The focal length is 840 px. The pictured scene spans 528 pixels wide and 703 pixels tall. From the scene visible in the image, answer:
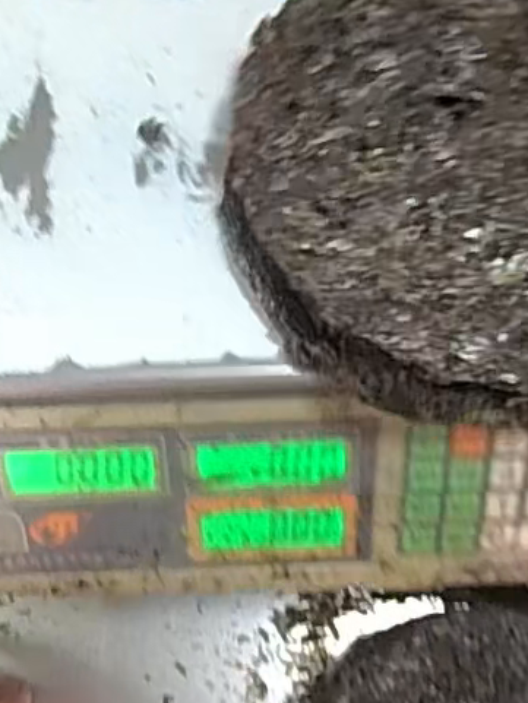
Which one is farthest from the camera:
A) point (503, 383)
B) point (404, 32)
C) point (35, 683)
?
point (35, 683)

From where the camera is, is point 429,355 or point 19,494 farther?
point 19,494

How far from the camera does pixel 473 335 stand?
31.1 centimetres

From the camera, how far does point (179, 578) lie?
38.5cm

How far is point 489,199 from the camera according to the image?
32.7 centimetres

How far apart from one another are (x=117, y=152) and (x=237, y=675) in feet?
1.140

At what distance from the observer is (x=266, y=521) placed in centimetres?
37.6

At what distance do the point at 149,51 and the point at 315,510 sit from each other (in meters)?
0.209

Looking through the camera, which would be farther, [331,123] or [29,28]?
[29,28]

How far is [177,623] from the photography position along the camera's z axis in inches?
21.53

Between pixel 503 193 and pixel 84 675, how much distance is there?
1.321 feet

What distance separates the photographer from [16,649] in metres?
0.541

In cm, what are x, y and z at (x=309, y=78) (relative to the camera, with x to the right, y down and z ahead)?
(1.7, -10.1, 33.9)

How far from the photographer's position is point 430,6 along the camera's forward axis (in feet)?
1.161

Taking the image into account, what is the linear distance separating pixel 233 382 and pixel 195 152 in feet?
0.319

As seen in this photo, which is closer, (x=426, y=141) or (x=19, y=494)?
(x=426, y=141)

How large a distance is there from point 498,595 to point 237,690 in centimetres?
18.3

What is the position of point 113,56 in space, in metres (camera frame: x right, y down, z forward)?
(-0.063, -0.121, 0.374)

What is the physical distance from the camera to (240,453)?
1.191 feet

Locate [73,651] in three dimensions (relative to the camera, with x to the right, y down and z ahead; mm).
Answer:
(-128, 201, 538)

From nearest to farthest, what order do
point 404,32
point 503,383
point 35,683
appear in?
point 503,383, point 404,32, point 35,683

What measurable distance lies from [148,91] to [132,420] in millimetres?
137

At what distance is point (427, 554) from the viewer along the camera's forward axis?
0.383 metres
